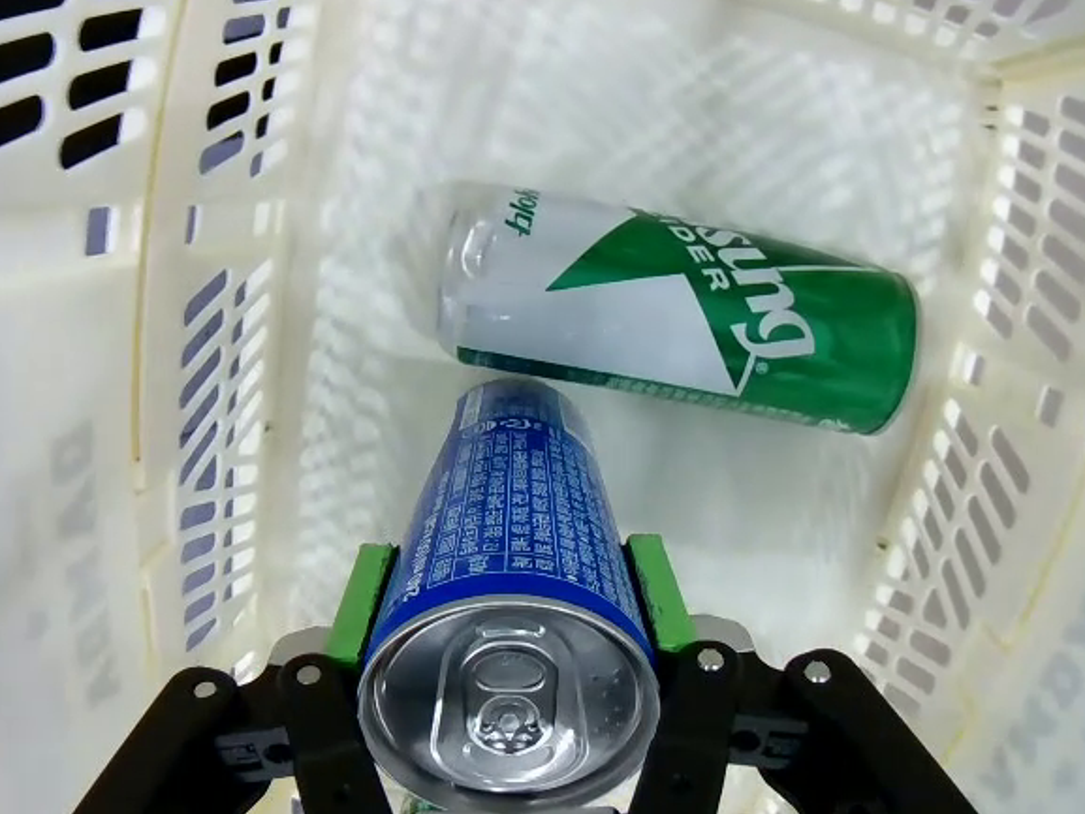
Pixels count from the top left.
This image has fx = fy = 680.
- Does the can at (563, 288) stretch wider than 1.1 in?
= Yep
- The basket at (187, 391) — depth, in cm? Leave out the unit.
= 16.8
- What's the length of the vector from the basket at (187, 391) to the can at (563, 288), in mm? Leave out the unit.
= 103
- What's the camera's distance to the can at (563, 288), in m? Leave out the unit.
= 0.172
